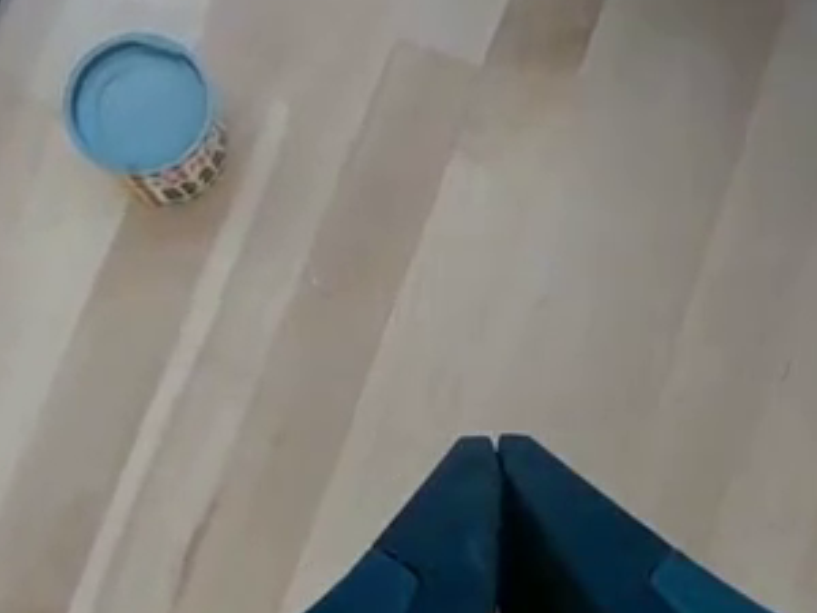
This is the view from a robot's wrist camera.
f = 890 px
the depth at the small can seen at [140, 104]?
[A] 224.1 centimetres [B] 125.1 centimetres [C] 69.8 centimetres [D] 39.0 centimetres
Answer: [D]
How broad is the small can seen at [140, 104]?
[A] 23.5 centimetres [B] 7.8 centimetres [C] 13.5 centimetres
Answer: [B]
